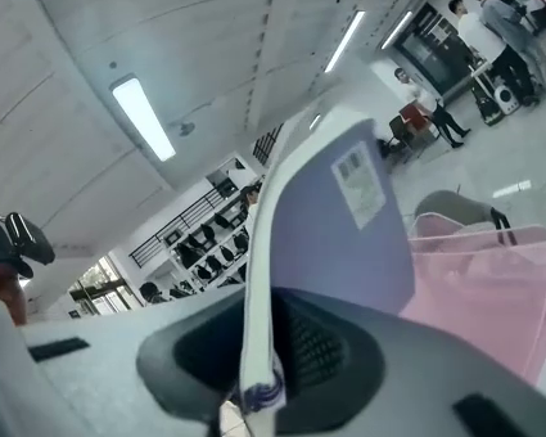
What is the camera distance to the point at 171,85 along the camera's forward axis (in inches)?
60.37

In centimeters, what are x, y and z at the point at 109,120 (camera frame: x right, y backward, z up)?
(-133.5, -115.9, 76.0)

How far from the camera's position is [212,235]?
2.828m

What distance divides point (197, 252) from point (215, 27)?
2.782 metres

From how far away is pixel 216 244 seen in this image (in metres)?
2.888

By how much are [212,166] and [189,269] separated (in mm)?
1910

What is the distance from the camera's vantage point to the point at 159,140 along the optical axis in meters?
1.631

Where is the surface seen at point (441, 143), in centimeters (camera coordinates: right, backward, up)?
(340.9, -298.7, 140.8)

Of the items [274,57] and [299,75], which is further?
[299,75]

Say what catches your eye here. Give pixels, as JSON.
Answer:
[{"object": "notebook", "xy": [330, 212]}, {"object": "organizer", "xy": [497, 275]}]

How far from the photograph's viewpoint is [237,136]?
366.0 cm

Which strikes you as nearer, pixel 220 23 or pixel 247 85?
pixel 220 23

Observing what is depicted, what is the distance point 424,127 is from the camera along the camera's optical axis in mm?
3381

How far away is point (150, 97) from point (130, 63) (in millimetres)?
456

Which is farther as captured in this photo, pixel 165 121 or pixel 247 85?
pixel 247 85

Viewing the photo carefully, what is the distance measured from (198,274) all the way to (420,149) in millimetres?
5143

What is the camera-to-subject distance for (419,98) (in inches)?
89.12

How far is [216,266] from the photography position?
109.05 inches
